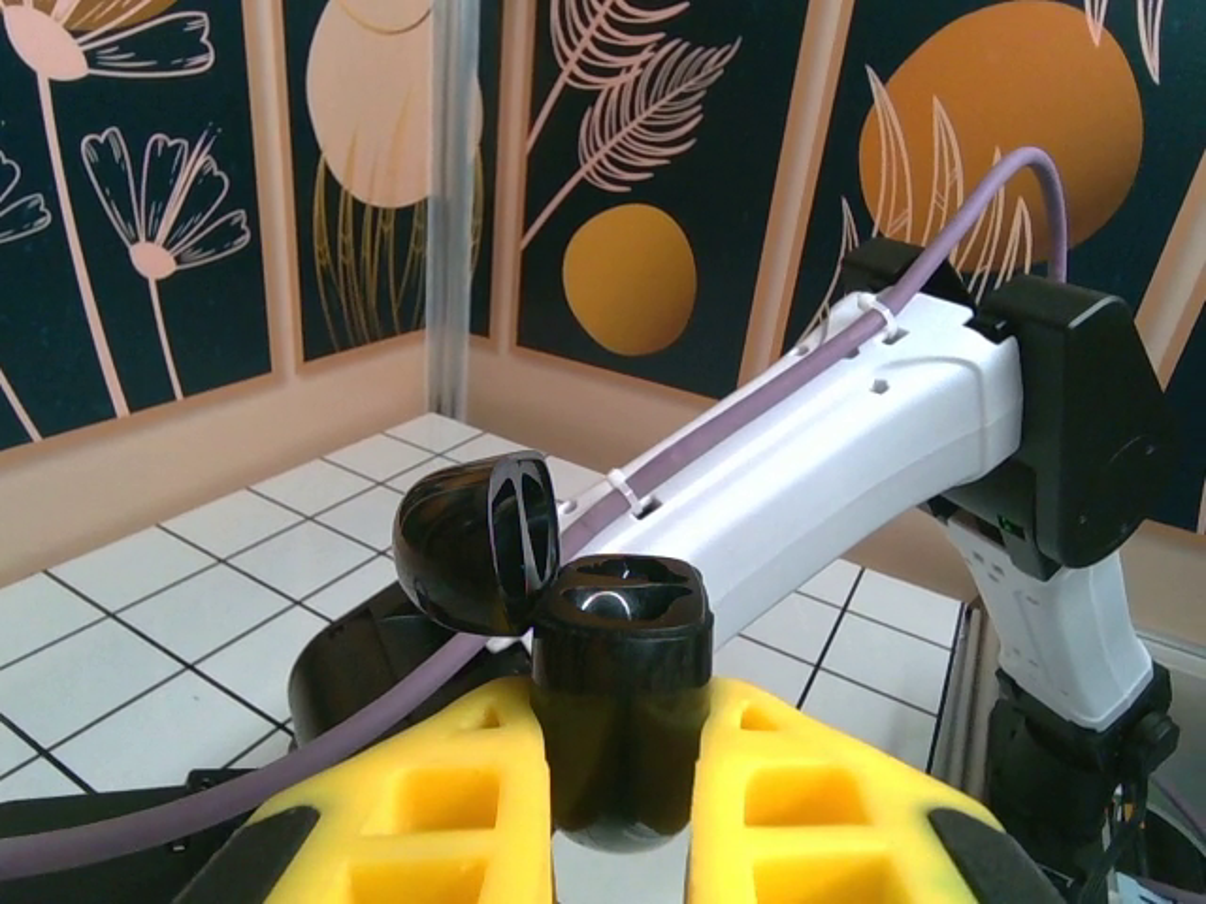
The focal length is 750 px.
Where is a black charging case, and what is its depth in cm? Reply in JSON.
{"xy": [622, 707], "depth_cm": 7.6}
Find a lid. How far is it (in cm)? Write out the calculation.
Pixel: (472, 547)
Edge pixels: (464, 464), (490, 635)
Span in the image = sqrt((490 - 464)**2 + (635 - 464)**2) = 173 px
Actual span ~ 2.0 cm
Distance = focal length * actual span / span in the image = 750 * 2.0 / 173 = 8.7 cm
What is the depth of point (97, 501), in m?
0.672
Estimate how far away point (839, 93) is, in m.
0.718
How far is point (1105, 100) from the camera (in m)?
0.624
